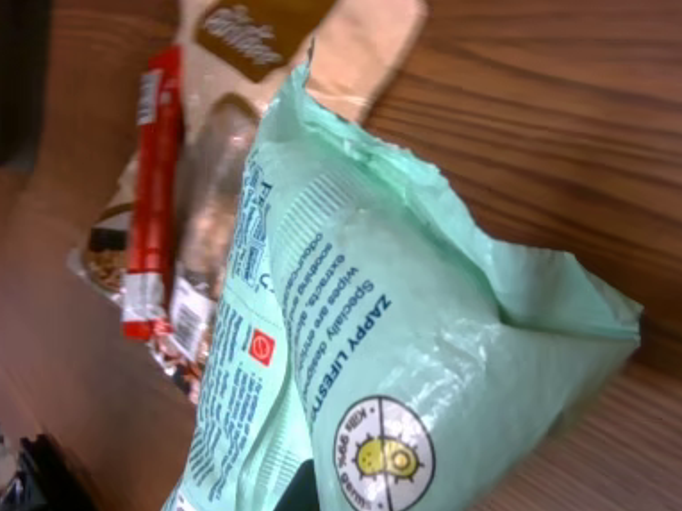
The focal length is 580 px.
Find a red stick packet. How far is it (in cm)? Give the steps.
Position in the image: (159, 104)
Opposite edges: (142, 340), (167, 50)
Size in the image = √((167 − 142)² + (340 − 50)²) = 291 px
True size ≈ 15.8 cm
Distance = focal length × true size / size in the image = 580 × 15.8 / 291 = 31.5 cm
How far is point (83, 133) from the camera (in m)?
0.443
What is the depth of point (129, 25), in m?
0.385
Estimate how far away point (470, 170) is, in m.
0.211
